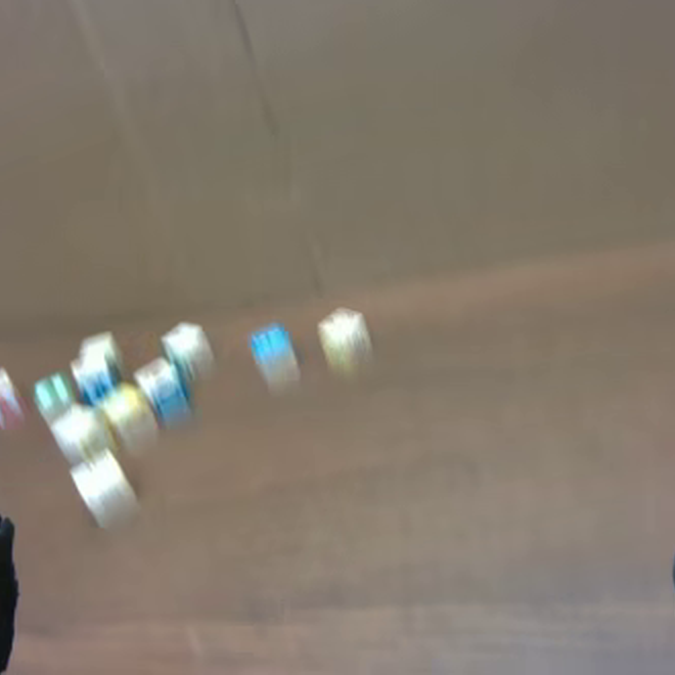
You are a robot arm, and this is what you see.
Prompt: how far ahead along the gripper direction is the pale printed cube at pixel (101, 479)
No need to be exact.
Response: 0.29 meters

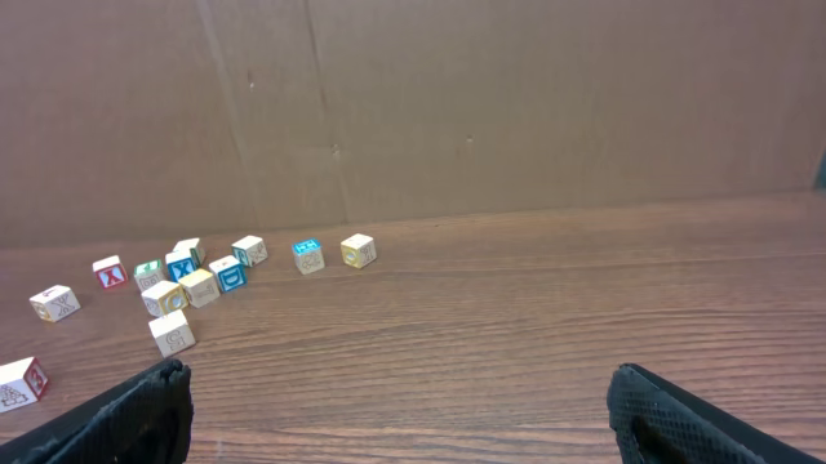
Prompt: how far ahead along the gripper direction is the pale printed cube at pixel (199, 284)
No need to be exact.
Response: 0.33 meters

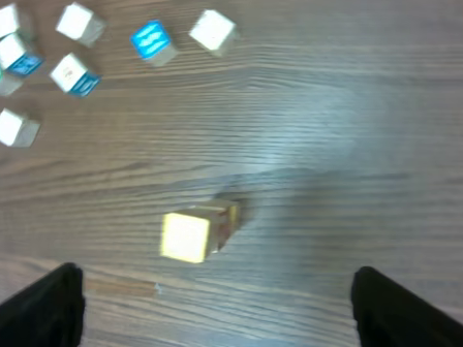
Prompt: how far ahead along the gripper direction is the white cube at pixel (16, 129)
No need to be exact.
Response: 0.28 meters

